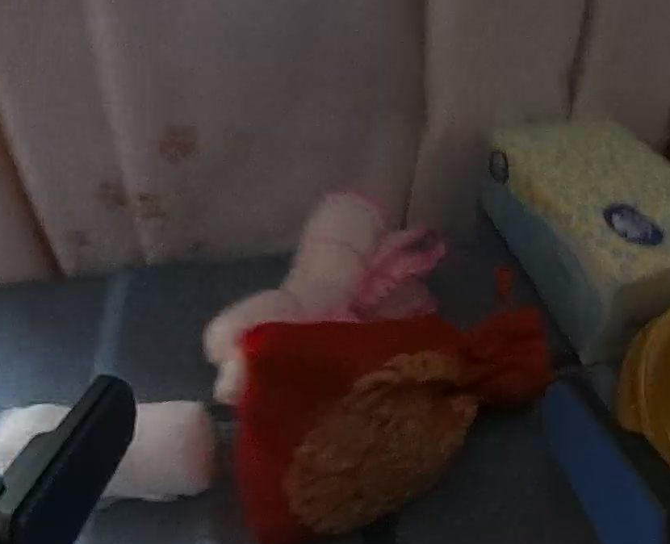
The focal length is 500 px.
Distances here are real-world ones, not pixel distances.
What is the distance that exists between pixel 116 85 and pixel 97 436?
5.56 inches

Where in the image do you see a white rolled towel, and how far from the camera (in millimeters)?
[157, 449], 142 millimeters

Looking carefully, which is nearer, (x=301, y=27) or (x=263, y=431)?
(x=263, y=431)

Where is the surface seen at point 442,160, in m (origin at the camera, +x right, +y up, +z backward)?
(0.055, 0.056, -0.243)

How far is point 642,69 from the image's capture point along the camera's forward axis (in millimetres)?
227

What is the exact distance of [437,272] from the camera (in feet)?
0.782

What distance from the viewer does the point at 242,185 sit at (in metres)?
0.232

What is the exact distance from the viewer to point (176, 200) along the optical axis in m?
0.225

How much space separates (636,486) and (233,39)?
7.53 inches

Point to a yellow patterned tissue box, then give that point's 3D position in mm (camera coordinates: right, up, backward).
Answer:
(595,211), at (108, 24, -184)

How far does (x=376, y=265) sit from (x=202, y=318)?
8.9cm

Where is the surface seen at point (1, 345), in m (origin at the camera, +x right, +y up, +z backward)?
(-0.167, -0.040, -0.206)

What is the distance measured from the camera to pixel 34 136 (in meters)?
0.182

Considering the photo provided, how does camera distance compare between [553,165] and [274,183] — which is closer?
[553,165]

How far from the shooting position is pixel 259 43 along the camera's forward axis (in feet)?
0.597

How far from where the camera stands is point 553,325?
20.5cm

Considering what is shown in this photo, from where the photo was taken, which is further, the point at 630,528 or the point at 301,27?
the point at 301,27

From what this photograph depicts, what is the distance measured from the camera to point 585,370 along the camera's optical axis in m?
0.184

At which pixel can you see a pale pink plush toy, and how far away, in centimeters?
[336,253], 18.5 centimeters

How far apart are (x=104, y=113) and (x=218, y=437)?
0.454 ft
